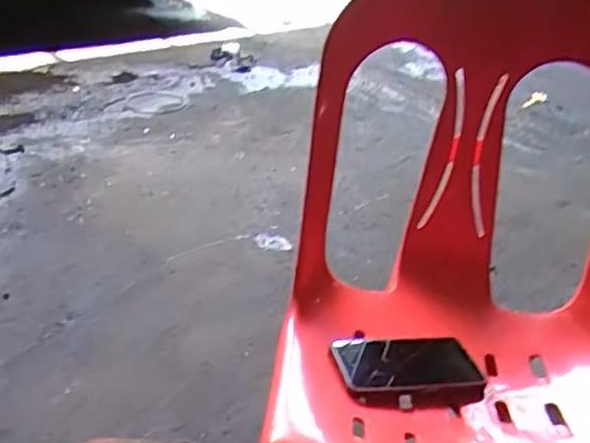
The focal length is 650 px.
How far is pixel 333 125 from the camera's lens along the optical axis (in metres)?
0.742

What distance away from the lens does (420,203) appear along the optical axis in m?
0.815

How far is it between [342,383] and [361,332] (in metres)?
0.082

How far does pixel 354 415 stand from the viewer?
24.67 inches

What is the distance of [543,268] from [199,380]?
3.255 feet

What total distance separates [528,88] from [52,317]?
2.129 m

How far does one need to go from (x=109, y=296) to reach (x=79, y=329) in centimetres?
12.9

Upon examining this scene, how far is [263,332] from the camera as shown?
122.0 centimetres

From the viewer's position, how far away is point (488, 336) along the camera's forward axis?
77.2 centimetres

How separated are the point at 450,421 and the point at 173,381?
0.622m

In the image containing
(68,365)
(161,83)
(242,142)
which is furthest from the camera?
(161,83)

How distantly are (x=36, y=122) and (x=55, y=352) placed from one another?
39.20 inches

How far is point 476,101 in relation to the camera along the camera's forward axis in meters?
0.774

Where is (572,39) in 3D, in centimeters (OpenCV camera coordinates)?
(32.5, -21.3, 75.8)

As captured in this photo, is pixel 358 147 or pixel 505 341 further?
pixel 358 147

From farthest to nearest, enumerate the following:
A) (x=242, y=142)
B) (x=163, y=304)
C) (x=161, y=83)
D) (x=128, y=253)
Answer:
(x=161, y=83) → (x=242, y=142) → (x=128, y=253) → (x=163, y=304)

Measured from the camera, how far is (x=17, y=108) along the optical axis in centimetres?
186.1

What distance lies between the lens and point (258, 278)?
1462 millimetres

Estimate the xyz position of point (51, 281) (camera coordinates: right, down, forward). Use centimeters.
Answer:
(-50.1, 12.4, 133.0)

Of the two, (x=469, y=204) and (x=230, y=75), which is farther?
(x=230, y=75)

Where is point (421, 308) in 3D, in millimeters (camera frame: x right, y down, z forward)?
(155, 106, 792)

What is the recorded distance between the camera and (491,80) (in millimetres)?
768

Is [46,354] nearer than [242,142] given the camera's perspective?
Yes
